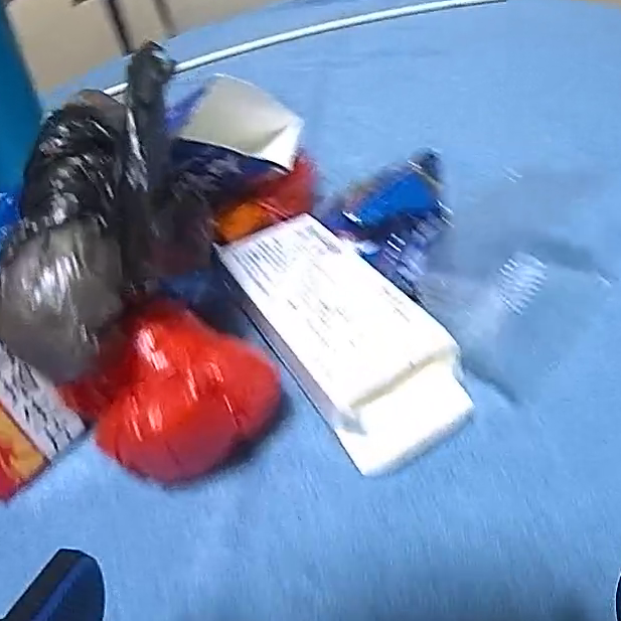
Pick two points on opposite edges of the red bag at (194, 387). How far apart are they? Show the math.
Physical size ≈ 5.2 cm
Opposite edges: (146, 477), (224, 333)
Size in pixels = √((224 - 146)² + (477 - 333)²) = 164 px
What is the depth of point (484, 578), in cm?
16.6
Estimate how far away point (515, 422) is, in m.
0.202
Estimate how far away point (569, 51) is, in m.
0.446
